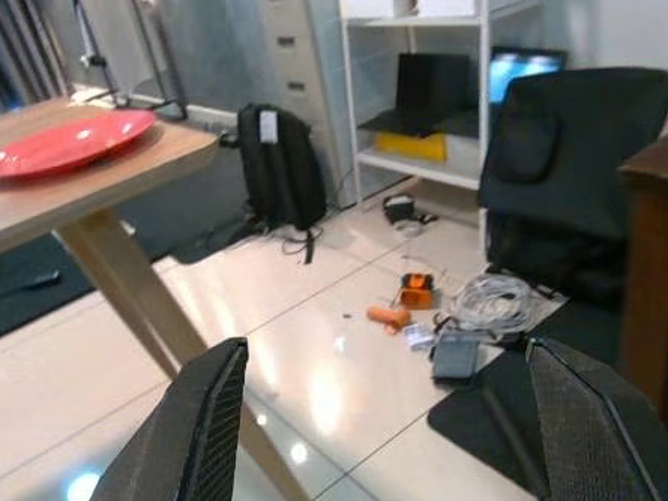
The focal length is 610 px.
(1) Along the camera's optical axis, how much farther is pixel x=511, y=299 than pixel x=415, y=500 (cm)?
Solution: 40.0 cm
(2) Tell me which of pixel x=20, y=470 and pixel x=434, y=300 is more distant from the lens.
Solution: Pixel x=434, y=300
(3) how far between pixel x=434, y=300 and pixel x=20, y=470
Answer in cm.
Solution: 94.3 cm
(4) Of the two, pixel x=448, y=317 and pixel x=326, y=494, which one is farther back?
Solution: Pixel x=448, y=317
